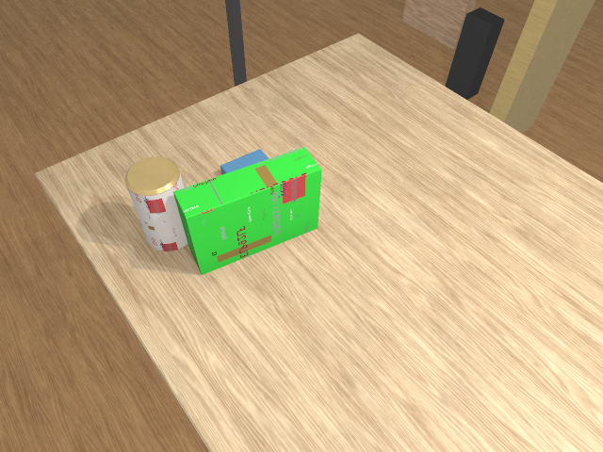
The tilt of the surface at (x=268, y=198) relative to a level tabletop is 90 degrees.
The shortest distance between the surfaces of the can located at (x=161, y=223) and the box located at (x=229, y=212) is 0.3 inches.
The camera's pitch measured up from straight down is 39 degrees.
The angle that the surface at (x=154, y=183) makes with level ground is 0 degrees.
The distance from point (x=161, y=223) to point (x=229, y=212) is 3.9 inches.
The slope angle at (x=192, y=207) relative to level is 0 degrees.
